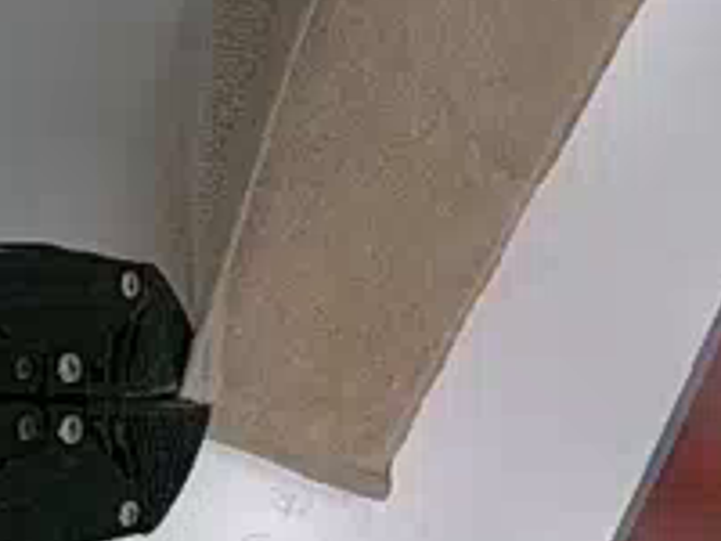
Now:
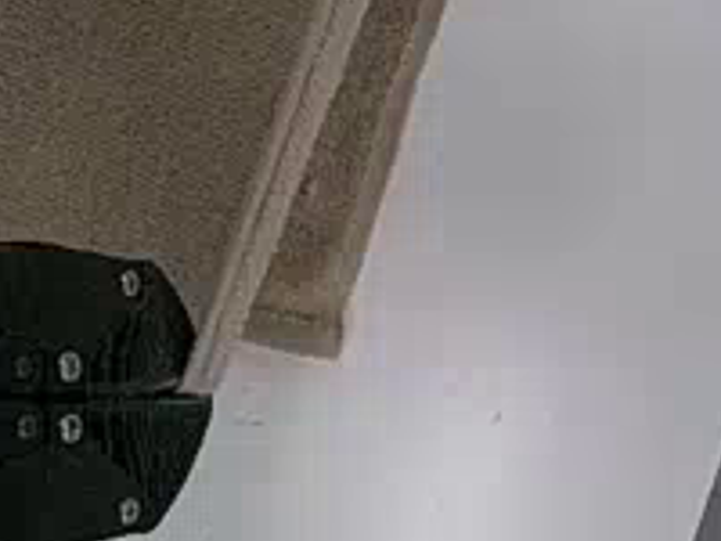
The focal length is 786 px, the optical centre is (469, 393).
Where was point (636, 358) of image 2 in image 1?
[545, 527]
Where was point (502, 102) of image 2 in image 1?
[503, 368]
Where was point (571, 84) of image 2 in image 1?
[542, 356]
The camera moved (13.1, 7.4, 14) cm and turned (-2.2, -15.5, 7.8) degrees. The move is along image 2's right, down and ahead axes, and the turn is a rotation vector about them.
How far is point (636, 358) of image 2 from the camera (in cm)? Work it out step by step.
In image 1: (545, 527)
Lens distortion: small
Corrected for the turn = (545, 527) rotated by (2.2, 15.5, -7.8) degrees = (786, 477)
Shift in x = 786 - 636 = 150 px
Pixels from centre = 786 - 469 = 317 px
Depth = (focal length * move right - pixels from centre * move ahead) / shift = (786 * 13.1 - 317 * 14) / 150 = (10296.6 - 4438) / 150 = 5858.6 / 150 = 39.1 cm
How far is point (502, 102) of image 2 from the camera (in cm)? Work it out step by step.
In image 1: (503, 368)
Lens distortion: small
Corrected for the turn = (503, 368) rotated by (2.2, 15.5, -7.8) degrees = (718, 316)
Shift in x = 718 - 502 = 216 px
Pixels from centre = 718 - 469 = 249 px
Depth = (focal length * move right - pixels from centre * move ahead) / shift = (786 * 13.1 - 249 * 14) / 216 = (10296.6 - 3486) / 216 = 6810.6 / 216 = 31.5 cm
